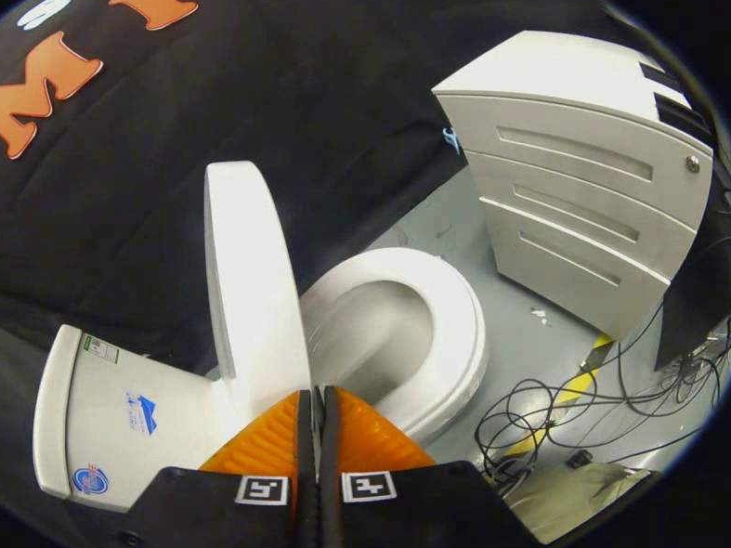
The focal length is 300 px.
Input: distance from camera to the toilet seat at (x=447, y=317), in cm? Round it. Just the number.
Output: 40
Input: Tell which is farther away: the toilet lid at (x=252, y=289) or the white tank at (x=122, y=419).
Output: white tank
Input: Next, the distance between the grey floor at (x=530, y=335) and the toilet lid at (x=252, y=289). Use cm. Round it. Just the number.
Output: 75
